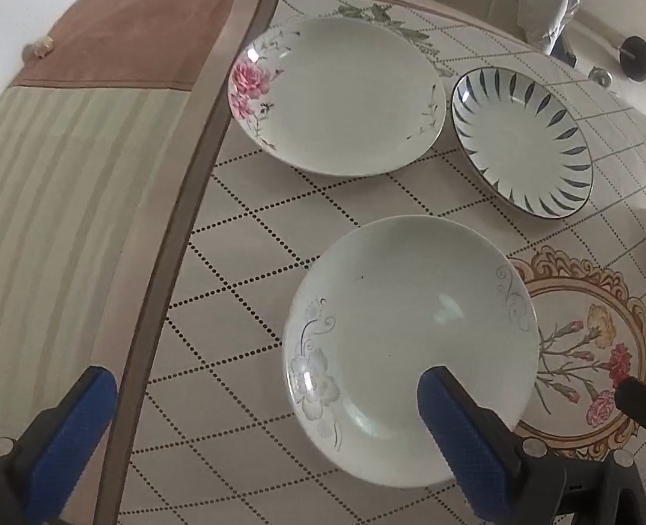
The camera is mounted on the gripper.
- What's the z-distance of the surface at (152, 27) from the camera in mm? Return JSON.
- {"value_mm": 369}
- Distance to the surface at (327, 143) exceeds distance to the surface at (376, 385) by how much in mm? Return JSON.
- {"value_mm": 50}
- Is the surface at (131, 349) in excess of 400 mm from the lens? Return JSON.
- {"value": false}
